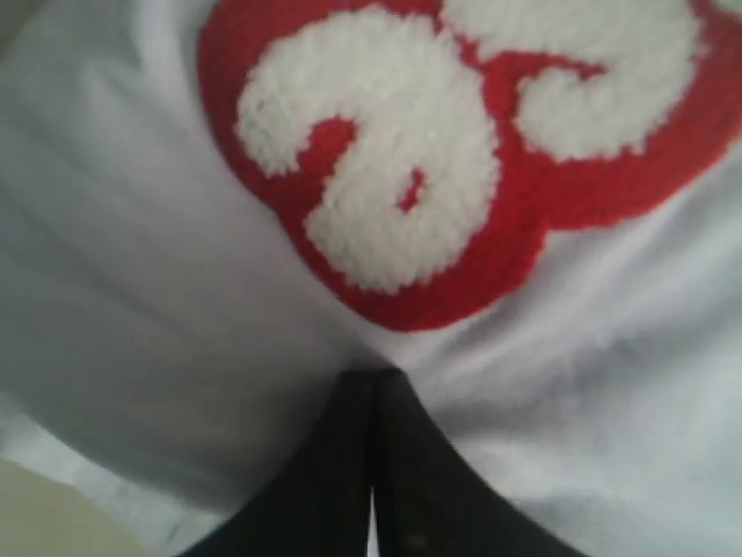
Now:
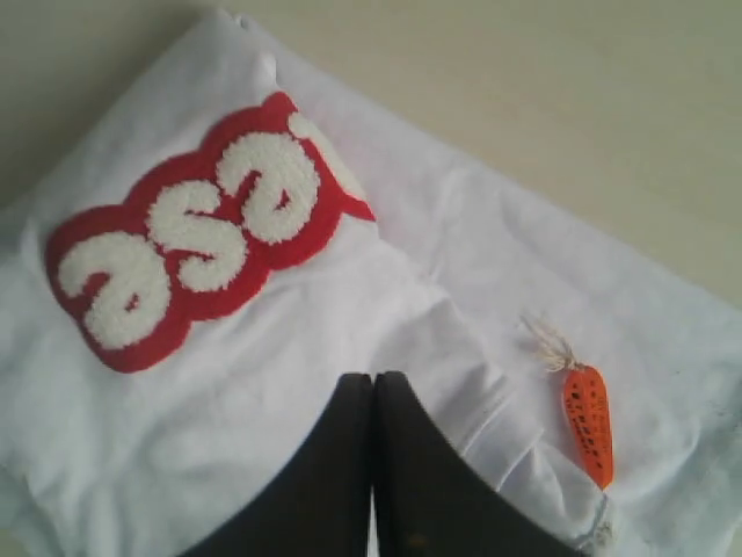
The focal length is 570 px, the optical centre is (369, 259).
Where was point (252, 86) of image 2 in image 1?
out of view
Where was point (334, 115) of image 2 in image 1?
out of view
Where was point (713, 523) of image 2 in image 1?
out of view
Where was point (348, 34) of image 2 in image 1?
out of view
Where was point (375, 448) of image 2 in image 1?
on the gripper
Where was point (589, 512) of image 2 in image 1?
out of view
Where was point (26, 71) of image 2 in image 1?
out of view
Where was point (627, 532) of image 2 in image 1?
out of view
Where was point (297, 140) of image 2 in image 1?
out of view
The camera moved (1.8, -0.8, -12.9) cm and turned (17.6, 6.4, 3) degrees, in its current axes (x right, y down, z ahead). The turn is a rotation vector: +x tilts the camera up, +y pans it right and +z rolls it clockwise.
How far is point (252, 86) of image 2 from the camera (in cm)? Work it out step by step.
Same point in image 1: out of view, so can't triangulate
Depth ≈ 27.5 cm
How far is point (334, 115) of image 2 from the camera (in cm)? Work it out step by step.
Same point in image 1: out of view, so can't triangulate
Depth ≈ 27.2 cm
